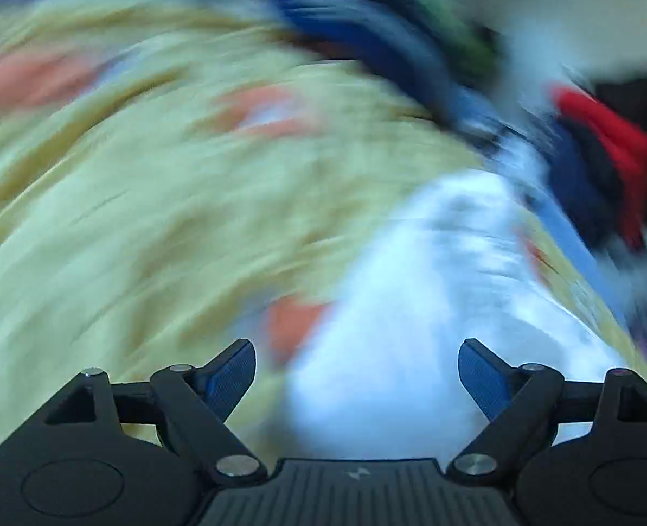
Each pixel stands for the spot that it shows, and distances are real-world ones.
Between the point at <174, 116> and the point at <165, 48>, the distance is 108 mm.
The scene depth at the point at <229, 113> is 298 mm.
Comparing the point at <560, 17> and the point at <150, 143>, the smaller distance from the camera belongs to the point at <150, 143>.
The z-distance from the camera to the point at <174, 116> is 269 mm.
The camera's distance to the point at <165, 48> comes out to 316 mm.
The camera sees the point at <147, 413> at a depth of 91 mm.
The distance from the camera to the point at <596, 291> is 620 mm.
A string stretched from the point at <150, 143> to the point at <596, 291> would measure 729 mm.
